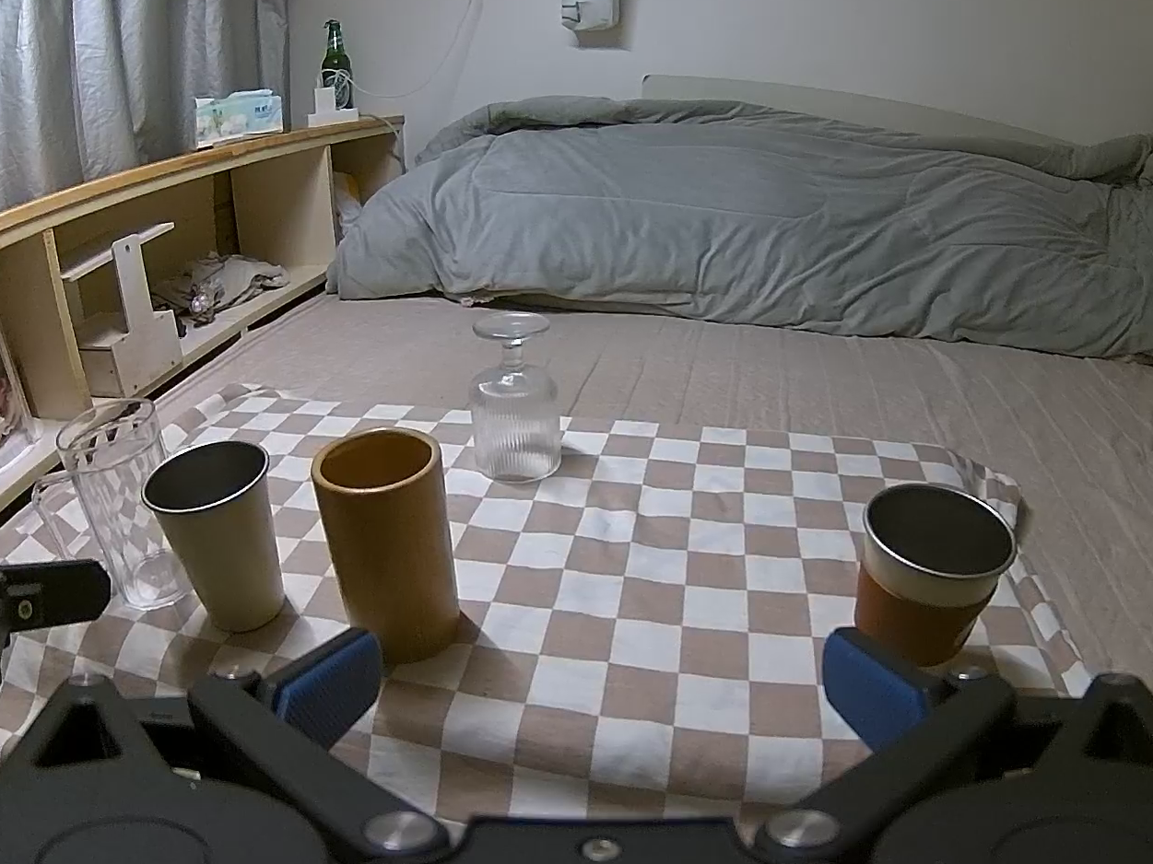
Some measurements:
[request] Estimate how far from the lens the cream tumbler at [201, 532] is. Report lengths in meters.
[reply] The z-distance from the camera to the cream tumbler at [201, 532] is 0.333 meters.
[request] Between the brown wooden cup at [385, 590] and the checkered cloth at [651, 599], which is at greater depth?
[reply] Of the brown wooden cup at [385, 590] and the checkered cloth at [651, 599], the one with the larger depth is the checkered cloth.
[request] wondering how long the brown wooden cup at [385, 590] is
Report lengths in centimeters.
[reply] The longest visible dimension of the brown wooden cup at [385, 590] is 13.2 centimeters.
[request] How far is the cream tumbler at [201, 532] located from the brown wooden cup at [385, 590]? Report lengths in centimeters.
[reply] The cream tumbler at [201, 532] and the brown wooden cup at [385, 590] are 11.3 centimeters apart.
